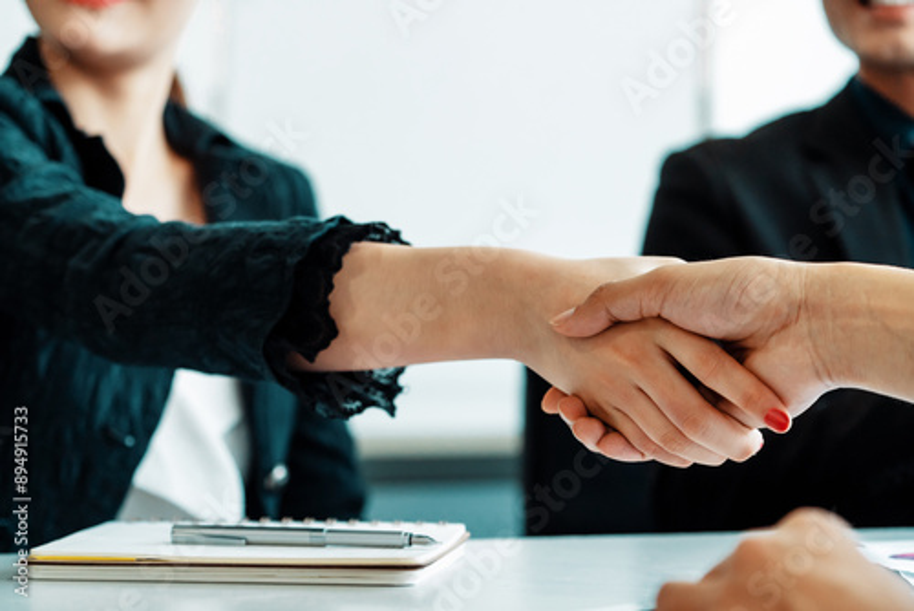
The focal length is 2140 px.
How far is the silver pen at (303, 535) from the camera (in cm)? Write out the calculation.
Opposite edges: (171, 533), (433, 538)
Physical size parallel to the image plane ≈ 13.2 cm
Size in the image = sqrt((433 - 171)^2 + (538 - 533)^2) = 262 px
Distance = focal length * physical size / size in the image = 2140 * 13.2 / 262 = 107.8 cm
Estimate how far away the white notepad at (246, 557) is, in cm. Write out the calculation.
Opposite edges: (27, 555), (454, 552)
Physical size parallel to the image plane ≈ 20.8 cm
Size in the image = sqrt((454 - 27)^2 + (555 - 552)^2) = 427 px
Distance = focal length * physical size / size in the image = 2140 * 20.8 / 427 = 104.2 cm
